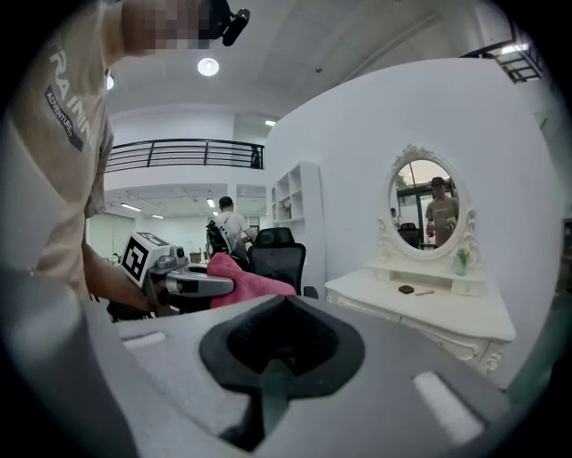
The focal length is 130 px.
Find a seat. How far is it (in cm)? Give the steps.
Pixel: (274, 255)
Edges: (253, 242), (303, 265)
Size in the image = √((303 - 253)² + (265 - 242)²) = 55 px
Real size ≈ 49.7 cm
Depth = focal length · real size / size in the image = 130 · 49.7 / 55 = 117.5 cm
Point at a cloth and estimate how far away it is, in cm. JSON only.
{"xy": [248, 285], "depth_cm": 20.0}
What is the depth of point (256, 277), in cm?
21.4
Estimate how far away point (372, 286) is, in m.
0.715
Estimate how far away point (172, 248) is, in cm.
19.5
